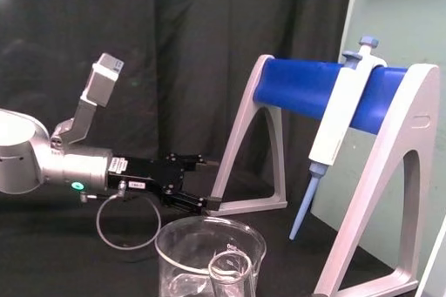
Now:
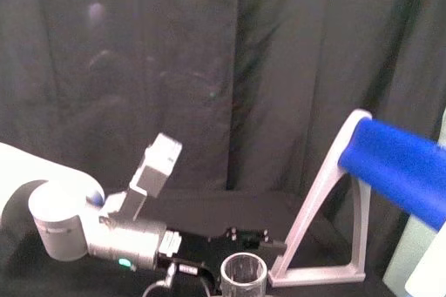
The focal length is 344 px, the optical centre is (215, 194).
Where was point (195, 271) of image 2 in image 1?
[143, 185]
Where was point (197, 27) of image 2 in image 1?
[117, 2]
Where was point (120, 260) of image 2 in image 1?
[73, 184]
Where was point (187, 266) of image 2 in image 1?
[135, 181]
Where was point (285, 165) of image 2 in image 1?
[210, 132]
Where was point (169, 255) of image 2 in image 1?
[118, 172]
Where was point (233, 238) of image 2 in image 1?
[173, 159]
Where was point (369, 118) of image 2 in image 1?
[272, 58]
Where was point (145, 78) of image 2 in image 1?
[70, 52]
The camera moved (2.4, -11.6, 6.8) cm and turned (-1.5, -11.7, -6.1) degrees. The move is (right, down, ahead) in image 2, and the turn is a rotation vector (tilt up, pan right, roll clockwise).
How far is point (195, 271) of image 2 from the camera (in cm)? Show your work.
In image 1: (143, 185)
Lens distortion: small
Without the rotation = (143, 185) rotated by (1.5, 11.7, 6.1) degrees = (216, 172)
Disparity in y = 172 - 271 = -99 px
Pixels from centre = 172 - 194 = -22 px
Depth = (focal length · move down - pixels from centre · move ahead) / disparity = (344 · (-11.6) - (-22) · 6.8) / (-99) = (-3990.4 - (-149.6)) / (-99) = -3840.8 / (-99) = 38.8 cm
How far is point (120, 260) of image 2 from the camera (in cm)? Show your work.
In image 1: (73, 184)
Lens distortion: small
Without the rotation = (73, 184) rotated by (1.5, 11.7, 6.1) degrees = (152, 165)
Disparity in y = 165 - 260 = -95 px
Pixels from centre = 165 - 194 = -29 px
Depth = (focal length · move down - pixels from centre · move ahead) / disparity = (344 · (-11.6) - (-29) · 6.8) / (-95) = (-3990.4 - (-197.2)) / (-95) = -3793.2 / (-95) = 39.9 cm
